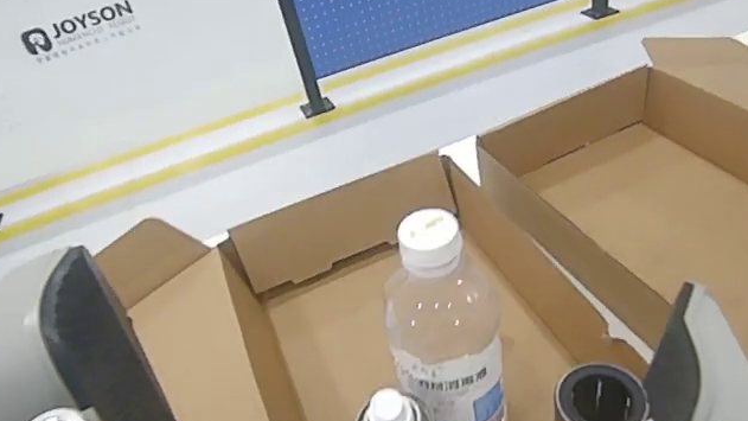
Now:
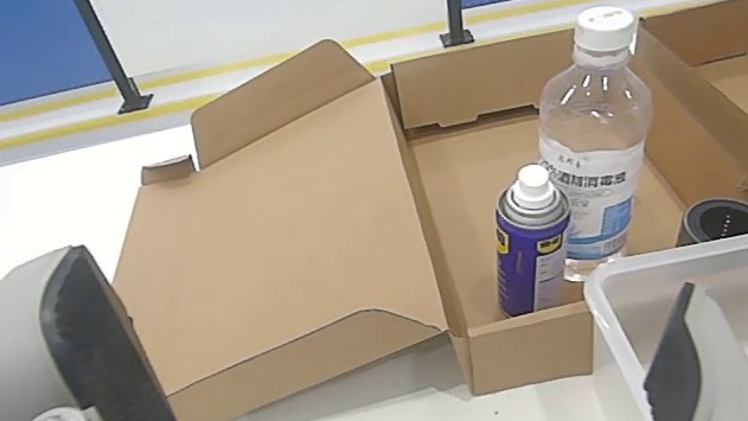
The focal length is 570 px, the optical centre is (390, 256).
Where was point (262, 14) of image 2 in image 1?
[113, 113]
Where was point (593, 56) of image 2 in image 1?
[424, 271]
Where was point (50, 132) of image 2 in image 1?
out of view
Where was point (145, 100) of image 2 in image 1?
out of view
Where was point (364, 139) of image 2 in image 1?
[208, 334]
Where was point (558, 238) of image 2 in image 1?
out of view
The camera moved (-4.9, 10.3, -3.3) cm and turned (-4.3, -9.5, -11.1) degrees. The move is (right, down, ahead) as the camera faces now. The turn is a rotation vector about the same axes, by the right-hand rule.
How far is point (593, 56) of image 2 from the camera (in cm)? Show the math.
In image 1: (424, 271)
Lens distortion: small
With the camera's turn undone = (424, 271) rotated by (4.3, 9.5, 11.1) degrees = (521, 244)
Parallax in y = 244 − 56 = 188 px
Pixels from centre = 244 − 256 = -12 px
Depth = (focal length × move down − pixels from centre × move ahead) / parallax = (570 × 10.3 − (-12) × (-3.3)) / 188 = (5871 − 39.6) / 188 = 5831.4 / 188 = 31.0 cm
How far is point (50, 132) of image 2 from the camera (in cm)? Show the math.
In image 1: out of view, so can't triangulate
Depth ≈ 243.0 cm
